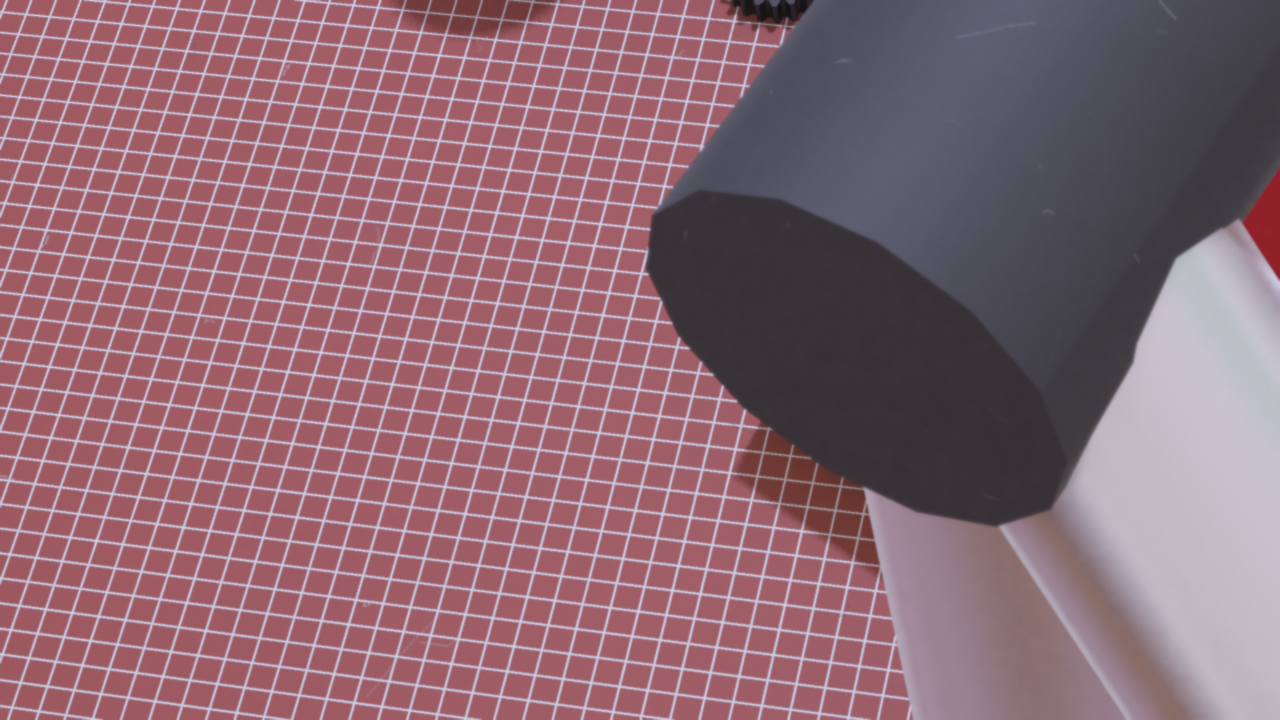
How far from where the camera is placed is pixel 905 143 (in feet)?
2.248

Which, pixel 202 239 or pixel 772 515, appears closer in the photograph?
pixel 772 515

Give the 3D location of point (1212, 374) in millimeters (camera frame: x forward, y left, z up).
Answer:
(709, -103, -3)

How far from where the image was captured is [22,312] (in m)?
1.313

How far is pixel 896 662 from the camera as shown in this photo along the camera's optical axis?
1.198 m

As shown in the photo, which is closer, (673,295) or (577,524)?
(673,295)

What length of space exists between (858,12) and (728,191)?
0.147 ft

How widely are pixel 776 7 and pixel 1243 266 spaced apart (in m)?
0.626

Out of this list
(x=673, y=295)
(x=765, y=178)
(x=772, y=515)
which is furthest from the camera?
(x=772, y=515)

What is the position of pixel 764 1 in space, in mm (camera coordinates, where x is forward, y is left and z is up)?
(1336, -42, 121)

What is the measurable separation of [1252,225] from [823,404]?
0.365 meters

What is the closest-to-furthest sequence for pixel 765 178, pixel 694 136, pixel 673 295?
pixel 765 178 → pixel 673 295 → pixel 694 136

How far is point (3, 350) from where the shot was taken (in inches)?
51.38

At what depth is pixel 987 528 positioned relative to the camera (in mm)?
772

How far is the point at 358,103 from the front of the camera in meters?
1.345

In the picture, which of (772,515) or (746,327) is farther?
(772,515)

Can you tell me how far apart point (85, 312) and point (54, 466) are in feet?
0.197

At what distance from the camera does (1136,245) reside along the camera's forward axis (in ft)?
2.283

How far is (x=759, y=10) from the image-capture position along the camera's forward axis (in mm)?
1337

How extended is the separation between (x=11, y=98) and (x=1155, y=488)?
73.3 centimetres

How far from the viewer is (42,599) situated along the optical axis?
1249 mm

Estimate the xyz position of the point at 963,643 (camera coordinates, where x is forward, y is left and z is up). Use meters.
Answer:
(0.813, -0.066, -0.058)
